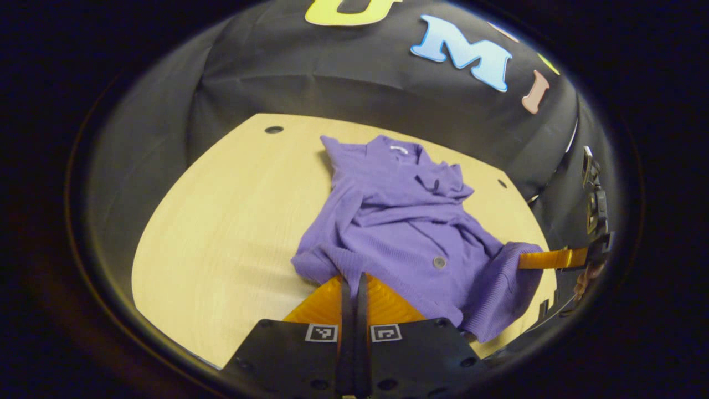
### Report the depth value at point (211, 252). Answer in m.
~0.194 m

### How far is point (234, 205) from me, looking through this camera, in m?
~0.263 m

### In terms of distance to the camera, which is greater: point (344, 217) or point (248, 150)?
Point (248, 150)

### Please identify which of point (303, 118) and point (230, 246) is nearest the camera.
Point (230, 246)

